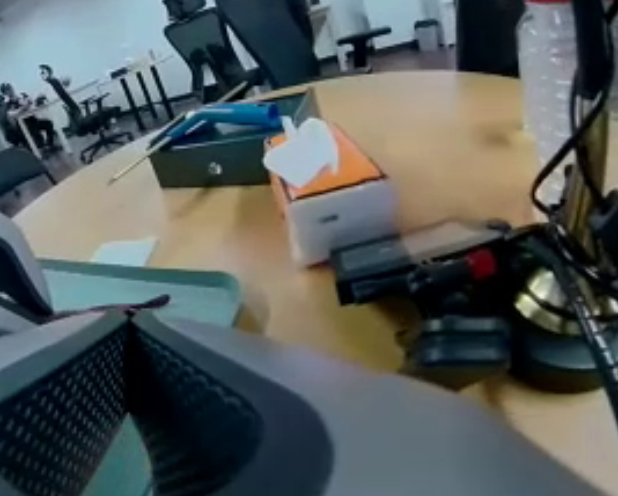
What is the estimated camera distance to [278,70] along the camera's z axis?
1.21 m

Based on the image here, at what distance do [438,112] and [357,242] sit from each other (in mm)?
316

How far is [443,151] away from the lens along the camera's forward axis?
44.8cm

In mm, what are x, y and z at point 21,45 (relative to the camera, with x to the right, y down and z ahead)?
(-3719, -2685, 3092)

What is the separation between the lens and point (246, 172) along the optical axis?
1.516ft

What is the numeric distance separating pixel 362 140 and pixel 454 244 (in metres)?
0.30

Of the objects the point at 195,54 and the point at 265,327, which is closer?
the point at 265,327

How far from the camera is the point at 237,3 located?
1081mm

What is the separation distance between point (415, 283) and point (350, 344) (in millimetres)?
99

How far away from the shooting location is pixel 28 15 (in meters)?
2.86

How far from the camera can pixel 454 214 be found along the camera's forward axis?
0.36 metres

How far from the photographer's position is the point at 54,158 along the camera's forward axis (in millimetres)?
3033

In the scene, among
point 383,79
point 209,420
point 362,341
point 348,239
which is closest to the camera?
point 209,420

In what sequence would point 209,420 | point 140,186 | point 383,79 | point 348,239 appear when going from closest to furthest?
point 209,420 < point 348,239 < point 140,186 < point 383,79

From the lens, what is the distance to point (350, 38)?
1420 millimetres

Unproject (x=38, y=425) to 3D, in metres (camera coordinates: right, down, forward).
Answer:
(-0.054, 0.045, 0.063)

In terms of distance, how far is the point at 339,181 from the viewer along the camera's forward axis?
30.1 cm

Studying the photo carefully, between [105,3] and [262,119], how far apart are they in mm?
4270

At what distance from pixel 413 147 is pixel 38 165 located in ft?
4.82

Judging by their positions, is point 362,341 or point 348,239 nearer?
point 362,341

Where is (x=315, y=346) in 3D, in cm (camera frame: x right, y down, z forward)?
(0.7, 7.0, 27.4)

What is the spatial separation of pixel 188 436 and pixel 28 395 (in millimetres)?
45

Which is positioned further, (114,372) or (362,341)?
(362,341)
